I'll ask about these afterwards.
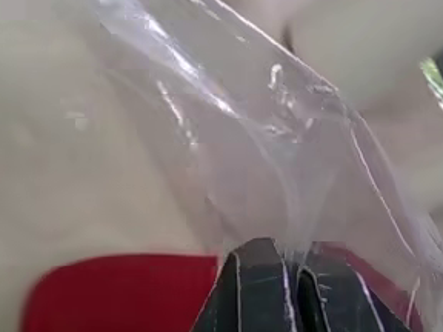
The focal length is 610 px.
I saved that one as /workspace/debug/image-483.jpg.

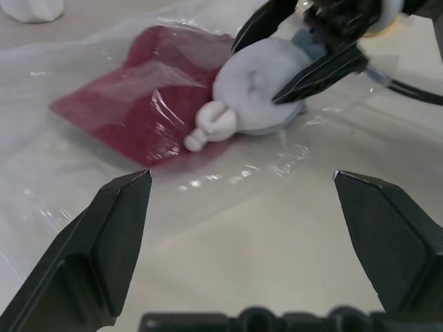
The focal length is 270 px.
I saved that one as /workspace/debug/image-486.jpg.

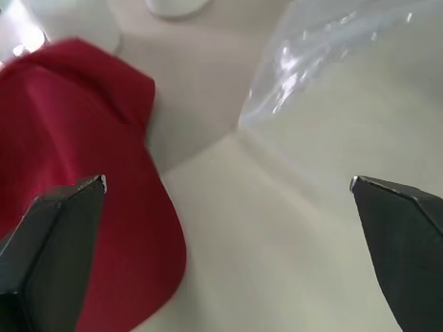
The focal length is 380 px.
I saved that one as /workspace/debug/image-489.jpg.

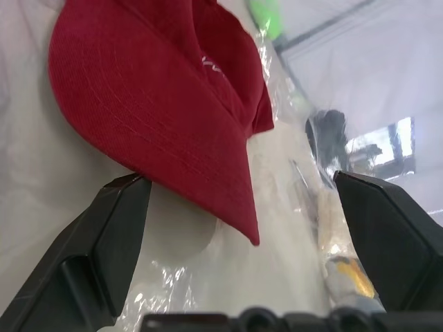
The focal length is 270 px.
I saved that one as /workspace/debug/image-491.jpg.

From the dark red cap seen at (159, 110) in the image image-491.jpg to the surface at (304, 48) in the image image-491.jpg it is 92.2 cm.
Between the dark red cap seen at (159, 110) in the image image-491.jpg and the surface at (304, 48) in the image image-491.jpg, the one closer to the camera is the dark red cap seen at (159, 110) in the image image-491.jpg.
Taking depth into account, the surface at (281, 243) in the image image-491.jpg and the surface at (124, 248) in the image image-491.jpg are 19.3 cm apart.
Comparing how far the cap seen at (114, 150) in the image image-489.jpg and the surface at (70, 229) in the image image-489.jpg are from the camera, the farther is the cap seen at (114, 150) in the image image-489.jpg.
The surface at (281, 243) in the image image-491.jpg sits 24.5 cm from the camera.
